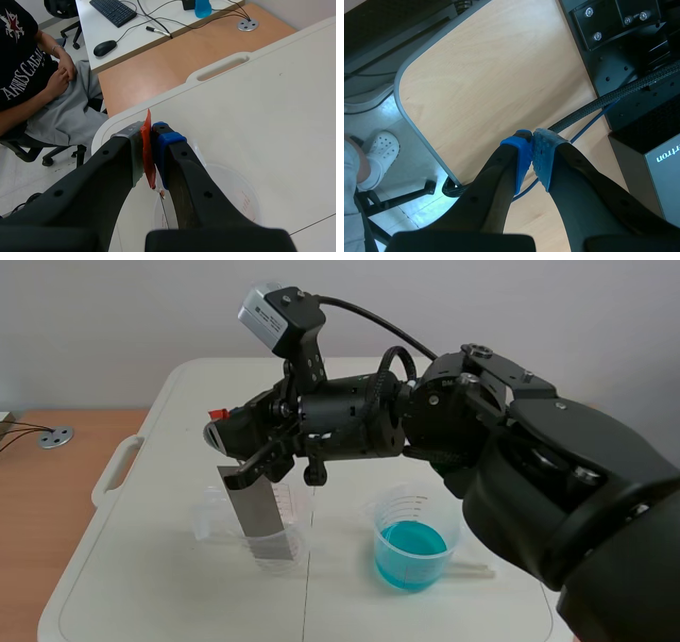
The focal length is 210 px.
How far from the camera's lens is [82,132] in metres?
0.919

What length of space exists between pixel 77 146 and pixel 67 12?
61.80 inches

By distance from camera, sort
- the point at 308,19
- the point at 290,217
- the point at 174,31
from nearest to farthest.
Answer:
1. the point at 290,217
2. the point at 308,19
3. the point at 174,31

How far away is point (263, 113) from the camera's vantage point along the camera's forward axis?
1.033 ft

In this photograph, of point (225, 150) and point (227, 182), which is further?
point (225, 150)

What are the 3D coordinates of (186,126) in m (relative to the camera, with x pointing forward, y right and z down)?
(0.332, 0.025, 0.003)

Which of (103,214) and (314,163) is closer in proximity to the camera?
(103,214)

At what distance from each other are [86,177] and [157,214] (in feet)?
0.733

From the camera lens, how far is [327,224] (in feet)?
0.744

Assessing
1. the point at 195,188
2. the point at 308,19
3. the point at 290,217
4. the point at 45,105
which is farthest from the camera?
the point at 45,105

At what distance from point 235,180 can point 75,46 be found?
250.0 centimetres

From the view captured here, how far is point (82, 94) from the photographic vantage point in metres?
1.019

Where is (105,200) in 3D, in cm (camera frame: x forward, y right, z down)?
(8.2, -2.6, 3.0)

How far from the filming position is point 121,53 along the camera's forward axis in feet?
2.742

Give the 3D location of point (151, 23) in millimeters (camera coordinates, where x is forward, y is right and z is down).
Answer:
(898, -83, -447)

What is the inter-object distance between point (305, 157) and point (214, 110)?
0.143 metres

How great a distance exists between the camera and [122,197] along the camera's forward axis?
0.098 meters

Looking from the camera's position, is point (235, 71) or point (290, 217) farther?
point (235, 71)

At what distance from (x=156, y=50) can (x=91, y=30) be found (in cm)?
42.0

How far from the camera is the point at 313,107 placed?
301 mm

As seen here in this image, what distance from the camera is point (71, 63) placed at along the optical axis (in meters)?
1.013

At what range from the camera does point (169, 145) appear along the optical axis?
99mm

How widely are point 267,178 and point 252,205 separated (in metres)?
0.042
